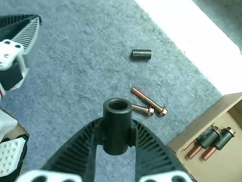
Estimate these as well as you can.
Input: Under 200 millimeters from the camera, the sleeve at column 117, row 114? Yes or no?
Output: yes
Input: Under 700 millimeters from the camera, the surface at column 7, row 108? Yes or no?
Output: yes
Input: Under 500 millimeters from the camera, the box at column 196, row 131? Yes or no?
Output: yes
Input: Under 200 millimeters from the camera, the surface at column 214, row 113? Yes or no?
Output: no
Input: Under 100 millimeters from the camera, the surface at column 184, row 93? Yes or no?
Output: no
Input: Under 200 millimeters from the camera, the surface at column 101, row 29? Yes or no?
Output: no
